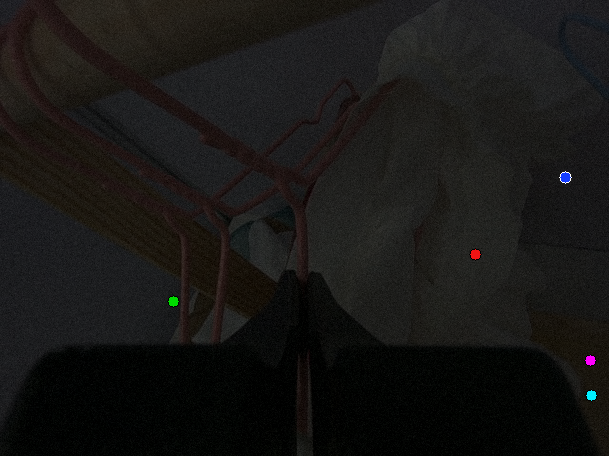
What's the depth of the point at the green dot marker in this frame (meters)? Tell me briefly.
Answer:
About 0.895m from the camera.
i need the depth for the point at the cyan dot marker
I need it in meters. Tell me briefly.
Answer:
Roughly 0.431m from the viewpoint.
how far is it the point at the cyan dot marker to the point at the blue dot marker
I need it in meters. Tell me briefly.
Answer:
Just about 0.256m.
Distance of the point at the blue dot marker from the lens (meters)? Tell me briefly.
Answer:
It's roughly 0.408m from the lens.
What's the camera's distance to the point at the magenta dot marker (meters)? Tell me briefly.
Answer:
I'd say 0.448m.
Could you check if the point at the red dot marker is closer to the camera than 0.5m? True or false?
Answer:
true
